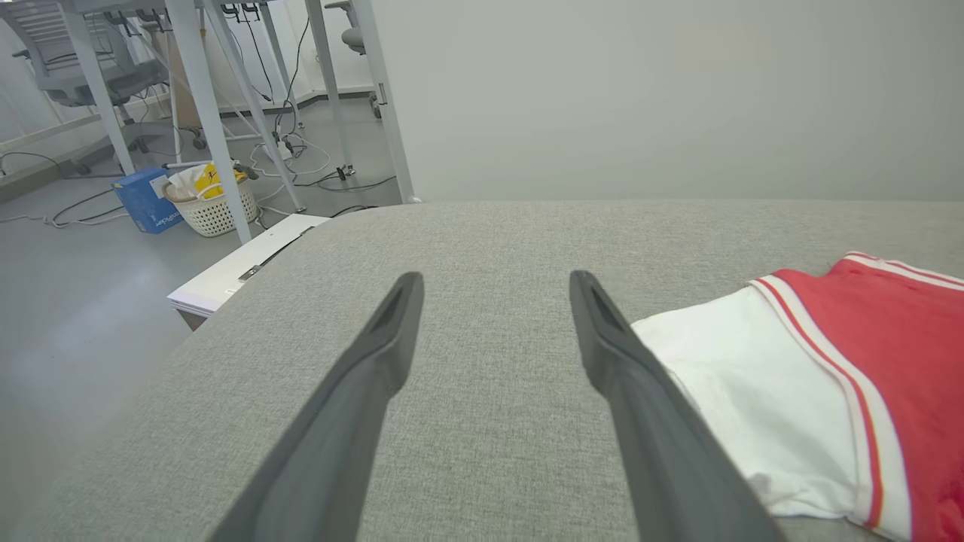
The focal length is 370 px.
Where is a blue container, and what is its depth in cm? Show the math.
Location: (155, 215)
Endpoints: (136, 171), (163, 230)
Size in the image = √((163 − 136)² + (230 − 171)²) = 65 px
True size ≈ 21.7 cm
Depth = focal length × true size / size in the image = 370 × 21.7 / 65 = 123.5 cm
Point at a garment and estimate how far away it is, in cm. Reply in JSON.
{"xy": [815, 360], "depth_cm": 20.0}
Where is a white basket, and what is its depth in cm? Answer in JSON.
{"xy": [205, 213], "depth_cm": 119.7}
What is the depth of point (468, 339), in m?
0.246
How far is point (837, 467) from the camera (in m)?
0.158
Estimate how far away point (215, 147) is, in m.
0.905
